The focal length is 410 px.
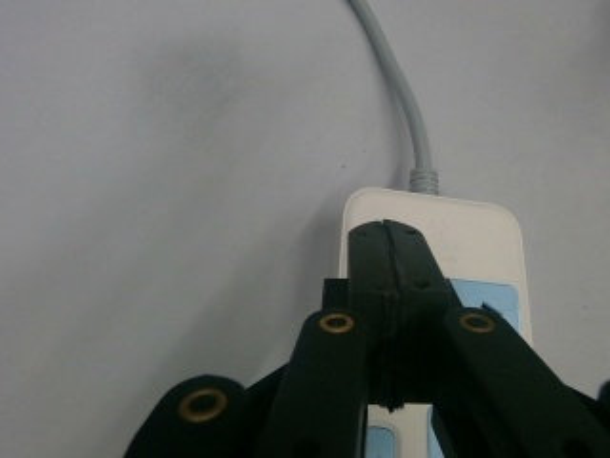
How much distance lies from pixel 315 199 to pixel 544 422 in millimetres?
144

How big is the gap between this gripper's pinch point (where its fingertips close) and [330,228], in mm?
68

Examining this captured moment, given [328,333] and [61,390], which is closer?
[328,333]

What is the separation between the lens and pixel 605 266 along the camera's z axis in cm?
17.9

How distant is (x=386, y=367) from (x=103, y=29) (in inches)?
8.55

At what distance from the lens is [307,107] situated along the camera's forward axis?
0.202 metres

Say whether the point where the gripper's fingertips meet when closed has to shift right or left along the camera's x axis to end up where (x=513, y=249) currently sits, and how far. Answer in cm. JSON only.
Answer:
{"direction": "right", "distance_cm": 5.7}

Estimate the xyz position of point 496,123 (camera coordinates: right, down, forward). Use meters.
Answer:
(0.100, -0.055, 0.206)

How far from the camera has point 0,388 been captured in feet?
0.489

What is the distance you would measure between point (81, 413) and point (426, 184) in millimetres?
151

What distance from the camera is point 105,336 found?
0.157m

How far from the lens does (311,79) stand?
8.22 inches

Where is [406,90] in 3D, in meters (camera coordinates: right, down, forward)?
(0.052, -0.070, 0.204)

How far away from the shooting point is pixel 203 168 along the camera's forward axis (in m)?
0.185

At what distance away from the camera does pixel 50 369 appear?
0.498 ft

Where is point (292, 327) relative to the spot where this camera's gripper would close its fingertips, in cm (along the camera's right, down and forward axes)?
(-2.5, 3.2, 5.0)

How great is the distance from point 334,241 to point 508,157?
3.96 inches

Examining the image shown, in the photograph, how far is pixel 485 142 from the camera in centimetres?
20.1

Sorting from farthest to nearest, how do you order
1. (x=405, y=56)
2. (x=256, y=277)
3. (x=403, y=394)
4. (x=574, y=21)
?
(x=574, y=21) → (x=405, y=56) → (x=256, y=277) → (x=403, y=394)

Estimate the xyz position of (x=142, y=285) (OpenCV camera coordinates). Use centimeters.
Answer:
(-6.2, 2.2, 16.5)

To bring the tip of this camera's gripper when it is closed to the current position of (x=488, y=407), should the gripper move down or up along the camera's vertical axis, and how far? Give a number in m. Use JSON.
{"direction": "down", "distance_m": 0.016}

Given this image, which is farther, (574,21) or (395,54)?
(574,21)

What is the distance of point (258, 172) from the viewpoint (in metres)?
0.187

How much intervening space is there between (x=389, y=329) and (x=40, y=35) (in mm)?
224

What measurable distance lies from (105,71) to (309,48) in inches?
3.92

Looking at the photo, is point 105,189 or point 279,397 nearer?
point 279,397

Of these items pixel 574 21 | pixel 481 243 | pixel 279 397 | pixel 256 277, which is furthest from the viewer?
pixel 574 21
